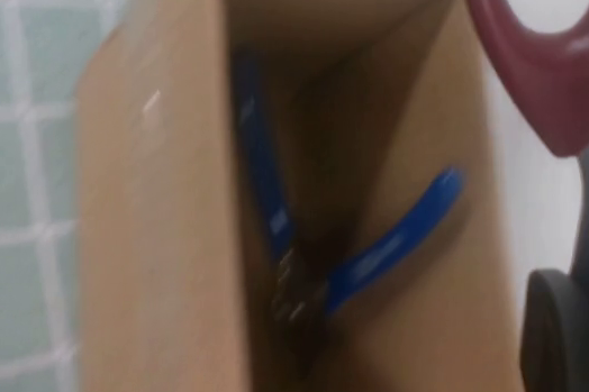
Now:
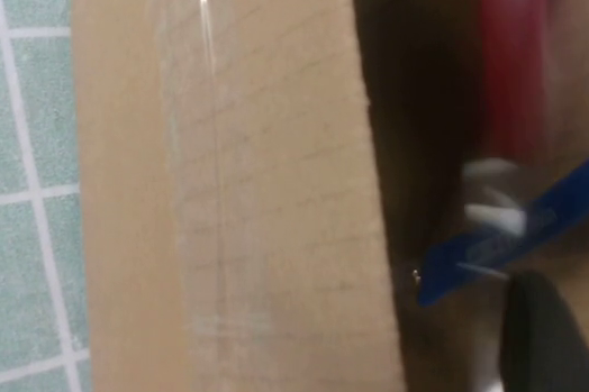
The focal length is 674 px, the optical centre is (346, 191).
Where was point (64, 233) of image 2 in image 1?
[67, 255]
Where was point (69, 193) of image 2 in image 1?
[70, 230]
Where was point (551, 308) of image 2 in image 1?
on the gripper
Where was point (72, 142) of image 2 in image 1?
[75, 188]
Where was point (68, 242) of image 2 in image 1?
[70, 262]
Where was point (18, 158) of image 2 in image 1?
[36, 201]
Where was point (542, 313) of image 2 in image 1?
on the gripper
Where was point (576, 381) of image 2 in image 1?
on the gripper
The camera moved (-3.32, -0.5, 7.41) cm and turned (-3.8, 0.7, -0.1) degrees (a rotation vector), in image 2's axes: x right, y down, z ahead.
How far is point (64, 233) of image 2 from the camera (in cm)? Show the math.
In image 1: (67, 255)
Lens distortion: small
Without the rotation = (67, 255) rotated by (3.8, -0.7, 0.1) degrees = (58, 210)
Disparity in y = 210 - 233 = -23 px
Pixels from centre = 210 - 191 = 19 px
Depth = (focal length × move down - pixels from centre × move ahead) / disparity = (674 × (-0.5) - 19 × 7.41) / (-23) = (-337 - 140.79) / (-23) = -477.79 / (-23) = 20.8 cm
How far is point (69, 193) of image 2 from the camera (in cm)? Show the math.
In image 1: (70, 230)
Lens distortion: small
Without the rotation = (70, 230) rotated by (3.8, -0.7, 0.1) degrees = (61, 185)
Disparity in x = 61 - 69 = -8 px, too small to triangulate
Estimated depth ≈ 21.0 cm
